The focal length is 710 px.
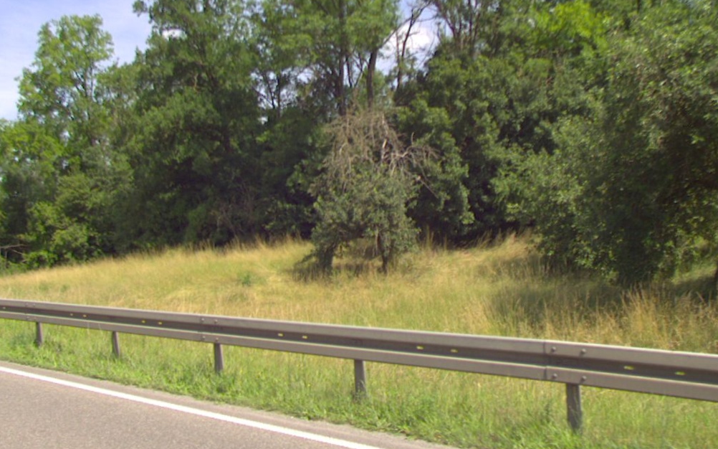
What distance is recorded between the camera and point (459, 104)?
3282cm

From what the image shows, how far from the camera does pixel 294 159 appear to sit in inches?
1644

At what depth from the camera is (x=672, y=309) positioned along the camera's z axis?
15.9 m

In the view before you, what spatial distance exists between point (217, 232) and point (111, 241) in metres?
11.7

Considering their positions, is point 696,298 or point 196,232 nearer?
point 696,298

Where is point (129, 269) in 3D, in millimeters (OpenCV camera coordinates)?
(-14826, 2820, 44965)

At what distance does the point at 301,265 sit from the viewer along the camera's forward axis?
34141mm

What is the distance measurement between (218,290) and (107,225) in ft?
90.3

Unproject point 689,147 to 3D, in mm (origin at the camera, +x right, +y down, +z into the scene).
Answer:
(7000, -1579, 15949)

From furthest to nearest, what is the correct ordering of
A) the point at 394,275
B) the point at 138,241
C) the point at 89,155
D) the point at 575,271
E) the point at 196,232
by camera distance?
the point at 89,155
the point at 138,241
the point at 196,232
the point at 394,275
the point at 575,271

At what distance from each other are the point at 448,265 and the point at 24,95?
46.1m

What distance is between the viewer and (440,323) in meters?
18.2

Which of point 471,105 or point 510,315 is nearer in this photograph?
point 510,315

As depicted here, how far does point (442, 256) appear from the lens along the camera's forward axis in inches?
1289

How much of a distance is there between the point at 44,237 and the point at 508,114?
142 feet

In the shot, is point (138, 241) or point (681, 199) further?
point (138, 241)

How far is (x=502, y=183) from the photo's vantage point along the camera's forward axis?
32.7 meters

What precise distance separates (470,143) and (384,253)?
1034 centimetres

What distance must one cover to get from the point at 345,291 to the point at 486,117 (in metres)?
13.4

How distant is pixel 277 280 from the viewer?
32.5m

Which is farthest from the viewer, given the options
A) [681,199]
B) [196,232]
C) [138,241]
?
[138,241]

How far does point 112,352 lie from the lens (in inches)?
412

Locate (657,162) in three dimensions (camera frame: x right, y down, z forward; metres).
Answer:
(6.49, -1.31, 16.33)
